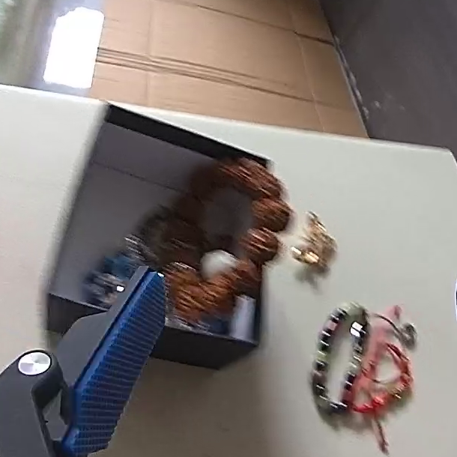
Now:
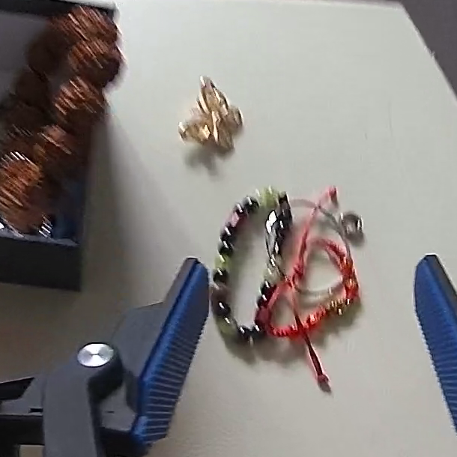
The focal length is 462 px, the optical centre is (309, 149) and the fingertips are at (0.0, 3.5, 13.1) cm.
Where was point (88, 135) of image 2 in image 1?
[262, 266]
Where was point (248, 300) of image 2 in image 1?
[336, 384]
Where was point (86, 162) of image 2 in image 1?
[260, 285]
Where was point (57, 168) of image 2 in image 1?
[243, 289]
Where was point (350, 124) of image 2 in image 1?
[411, 255]
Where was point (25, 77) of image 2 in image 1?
[186, 200]
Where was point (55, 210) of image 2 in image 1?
[231, 315]
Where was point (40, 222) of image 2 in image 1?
[206, 319]
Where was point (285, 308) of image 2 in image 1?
[361, 392]
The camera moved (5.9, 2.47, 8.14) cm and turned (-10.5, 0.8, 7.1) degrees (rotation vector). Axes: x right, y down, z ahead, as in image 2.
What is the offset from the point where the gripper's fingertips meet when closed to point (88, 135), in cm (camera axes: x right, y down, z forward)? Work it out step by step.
Match in image 1: (262, 266)
Lens distortion: too large to triangulate
Depth ≈ 15.3 cm
Right of the camera ≈ -8.0 cm
Down from the camera ≈ -0.5 cm
Offset = (right, down, depth) - fingertips = (-8.0, -0.5, 15.3) - (0.0, 3.5, 13.1) = (-8.0, -4.0, 2.2) cm
Would the fingertips close on that exact spot? no
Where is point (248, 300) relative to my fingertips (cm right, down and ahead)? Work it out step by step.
Match in image 1: (336, 384)
Lens distortion: too large to triangulate
Depth ≈ 21.2 cm
Right of the camera ≈ -2.9 cm
Down from the camera ≈ 7.3 cm
Offset = (right, down, depth) - fingertips = (-2.9, 7.3, 21.2) - (0.0, 3.5, 13.1) = (-2.9, 3.8, 8.1) cm
Would the fingertips close on that exact spot? no
